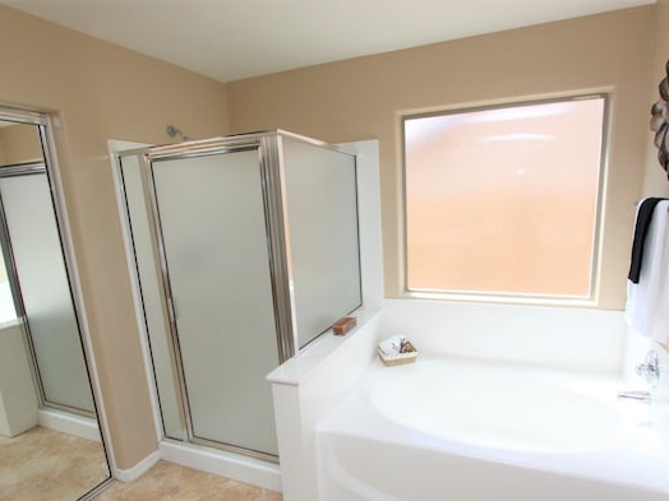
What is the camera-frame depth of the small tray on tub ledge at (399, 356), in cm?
238.3
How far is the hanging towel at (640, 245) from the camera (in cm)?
158.5
